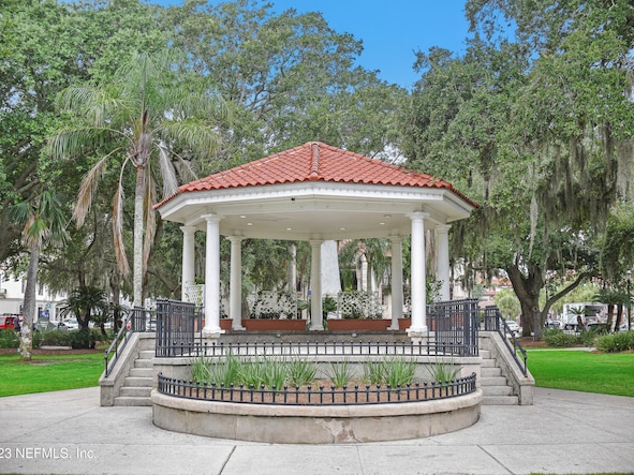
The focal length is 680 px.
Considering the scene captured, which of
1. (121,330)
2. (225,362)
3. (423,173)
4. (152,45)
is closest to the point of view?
(225,362)

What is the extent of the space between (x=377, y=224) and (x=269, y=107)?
1706 cm

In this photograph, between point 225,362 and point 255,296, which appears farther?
point 255,296

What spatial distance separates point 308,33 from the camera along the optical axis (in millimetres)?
35873

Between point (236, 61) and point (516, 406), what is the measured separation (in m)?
24.5

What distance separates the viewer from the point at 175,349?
11311 mm

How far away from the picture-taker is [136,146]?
2031cm

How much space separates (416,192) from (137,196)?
9686mm

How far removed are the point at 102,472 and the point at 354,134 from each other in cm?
2379

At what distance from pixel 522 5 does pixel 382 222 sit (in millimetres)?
6139

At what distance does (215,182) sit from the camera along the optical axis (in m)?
14.5

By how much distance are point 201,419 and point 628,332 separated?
24196mm

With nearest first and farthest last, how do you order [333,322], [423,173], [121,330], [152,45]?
[121,330] → [423,173] → [333,322] → [152,45]

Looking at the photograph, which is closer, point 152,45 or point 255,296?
point 255,296

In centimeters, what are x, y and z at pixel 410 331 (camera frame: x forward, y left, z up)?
(1409, -193, -195)

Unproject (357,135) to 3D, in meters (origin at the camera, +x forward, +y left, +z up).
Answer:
(29.34, -1.76, 4.39)

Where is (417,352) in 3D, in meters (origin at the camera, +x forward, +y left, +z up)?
(12.37, -1.83, -2.08)

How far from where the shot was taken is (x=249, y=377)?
9332mm

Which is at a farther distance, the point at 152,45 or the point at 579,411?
the point at 152,45

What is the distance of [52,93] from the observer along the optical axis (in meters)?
24.4

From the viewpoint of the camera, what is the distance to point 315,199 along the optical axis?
45.3 feet

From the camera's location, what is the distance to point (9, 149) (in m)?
25.8

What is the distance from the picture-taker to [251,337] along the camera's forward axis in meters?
17.1
